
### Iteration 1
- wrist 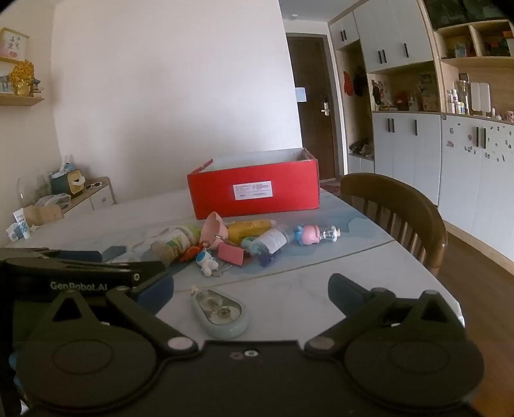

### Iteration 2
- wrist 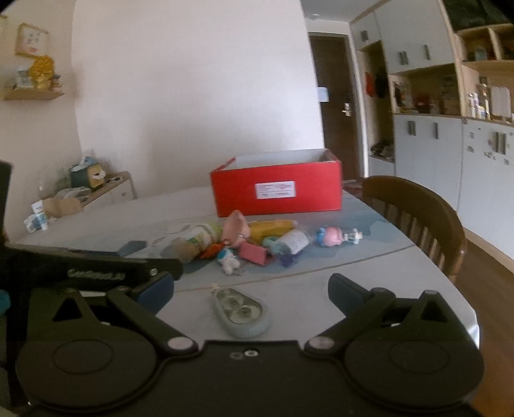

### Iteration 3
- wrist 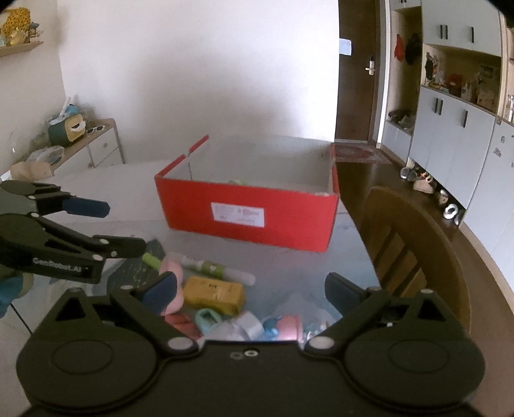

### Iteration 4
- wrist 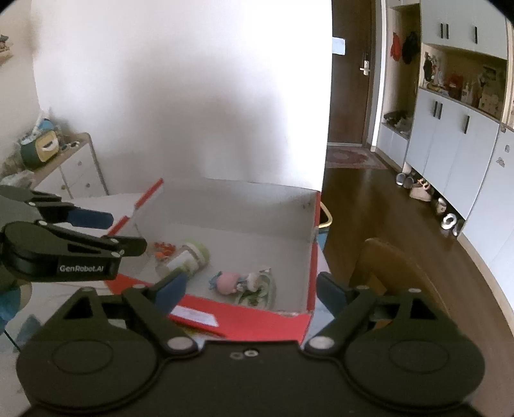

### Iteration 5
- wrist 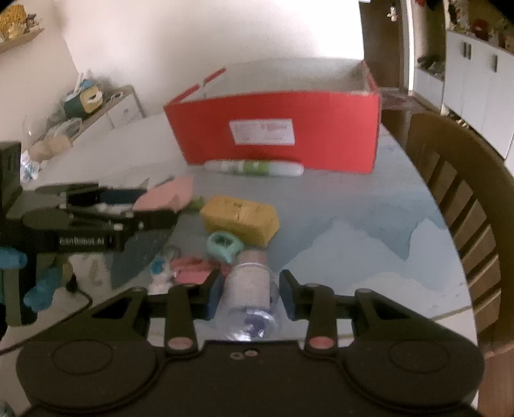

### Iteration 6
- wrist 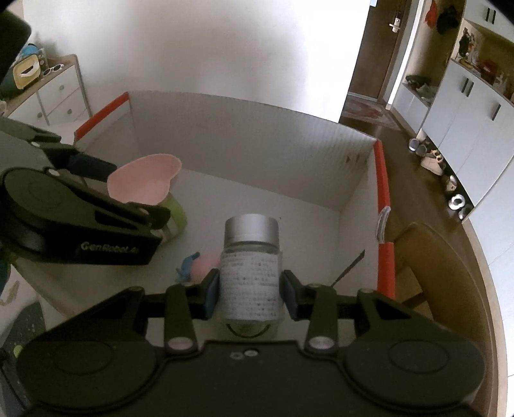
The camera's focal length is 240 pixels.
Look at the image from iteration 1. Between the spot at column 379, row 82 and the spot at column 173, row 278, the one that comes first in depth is the spot at column 173, row 278.
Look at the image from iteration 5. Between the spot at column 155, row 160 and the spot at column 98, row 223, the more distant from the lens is the spot at column 155, row 160.
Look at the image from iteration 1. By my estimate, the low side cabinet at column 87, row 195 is 103.6 centimeters from the camera.
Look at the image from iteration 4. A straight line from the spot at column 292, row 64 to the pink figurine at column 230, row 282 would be 98.4 centimeters long.
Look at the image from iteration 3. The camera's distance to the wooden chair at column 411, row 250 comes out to 38.5 centimeters.
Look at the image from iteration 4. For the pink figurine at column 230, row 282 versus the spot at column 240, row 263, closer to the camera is the pink figurine at column 230, row 282.
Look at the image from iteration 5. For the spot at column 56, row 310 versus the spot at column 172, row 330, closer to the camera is the spot at column 172, row 330.
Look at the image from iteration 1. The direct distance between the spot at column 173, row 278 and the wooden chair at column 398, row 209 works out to 46.5 centimeters.
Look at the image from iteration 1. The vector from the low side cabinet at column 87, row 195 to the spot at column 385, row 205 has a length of 130.1 centimeters.
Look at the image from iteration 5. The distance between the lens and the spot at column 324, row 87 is 37.0 centimeters.
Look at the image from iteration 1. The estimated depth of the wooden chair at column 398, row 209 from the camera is 45.2 centimeters.
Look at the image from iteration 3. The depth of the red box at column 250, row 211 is 32.7 centimeters.
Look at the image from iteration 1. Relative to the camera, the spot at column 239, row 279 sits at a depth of 31.6 centimeters.
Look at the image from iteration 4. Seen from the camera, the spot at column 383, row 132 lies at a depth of 224.1 centimeters.
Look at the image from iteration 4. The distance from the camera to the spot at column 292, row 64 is 88.7 centimeters.
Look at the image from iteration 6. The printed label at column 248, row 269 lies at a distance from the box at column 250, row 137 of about 14.4 centimeters.
